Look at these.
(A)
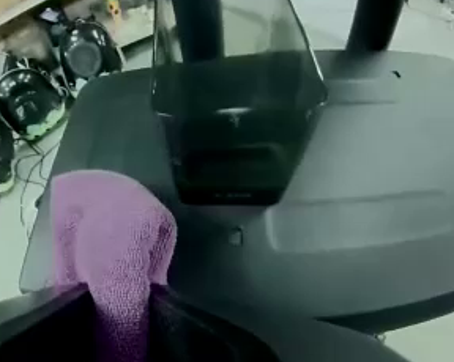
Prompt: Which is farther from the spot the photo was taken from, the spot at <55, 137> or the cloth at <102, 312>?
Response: The spot at <55, 137>.

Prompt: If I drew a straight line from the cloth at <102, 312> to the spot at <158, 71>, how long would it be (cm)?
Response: Roughly 10.4 centimeters.

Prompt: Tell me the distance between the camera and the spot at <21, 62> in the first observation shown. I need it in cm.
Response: Roughly 77.7 centimeters.

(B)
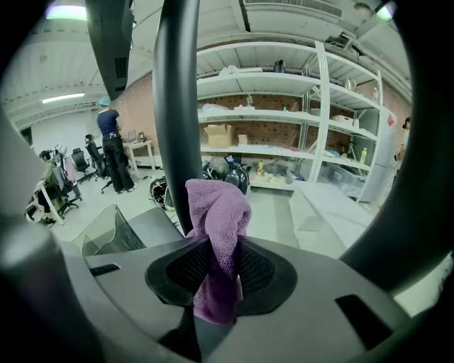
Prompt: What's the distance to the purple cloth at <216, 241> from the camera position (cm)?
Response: Roughly 9.0 centimeters.

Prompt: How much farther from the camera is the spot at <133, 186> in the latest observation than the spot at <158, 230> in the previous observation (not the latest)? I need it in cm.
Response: 156.3 centimeters.

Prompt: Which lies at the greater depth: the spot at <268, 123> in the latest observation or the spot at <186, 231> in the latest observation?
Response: The spot at <268, 123> in the latest observation.

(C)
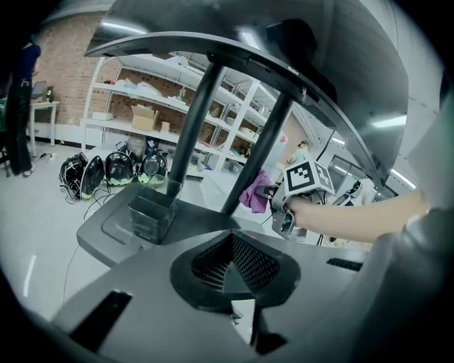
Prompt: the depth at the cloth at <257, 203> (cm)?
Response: Roughly 29.8 centimeters.

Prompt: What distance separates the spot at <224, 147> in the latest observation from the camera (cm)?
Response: Roughly 166.4 centimeters.

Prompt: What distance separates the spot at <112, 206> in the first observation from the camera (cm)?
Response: Roughly 9.6 centimeters.

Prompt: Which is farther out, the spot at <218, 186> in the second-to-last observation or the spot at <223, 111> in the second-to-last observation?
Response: The spot at <223, 111> in the second-to-last observation.

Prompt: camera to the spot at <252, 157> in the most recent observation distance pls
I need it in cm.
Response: Roughly 30.8 centimeters.

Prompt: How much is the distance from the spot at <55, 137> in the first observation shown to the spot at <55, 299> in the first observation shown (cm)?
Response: Roughly 123.7 centimeters.

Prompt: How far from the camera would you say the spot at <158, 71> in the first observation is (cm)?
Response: Roughly 9.7 centimeters.

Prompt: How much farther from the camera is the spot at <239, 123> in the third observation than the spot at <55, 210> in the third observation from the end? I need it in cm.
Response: 146.9 centimeters.

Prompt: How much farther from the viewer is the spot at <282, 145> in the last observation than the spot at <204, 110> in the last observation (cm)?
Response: Roughly 219.6 centimeters.

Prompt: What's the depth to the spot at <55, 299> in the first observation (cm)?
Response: Roughly 6.5 centimeters.

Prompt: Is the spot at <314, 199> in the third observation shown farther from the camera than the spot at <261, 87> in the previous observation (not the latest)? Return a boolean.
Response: False

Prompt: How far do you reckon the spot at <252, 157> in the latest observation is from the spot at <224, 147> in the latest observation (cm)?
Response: Roughly 143.6 centimeters.

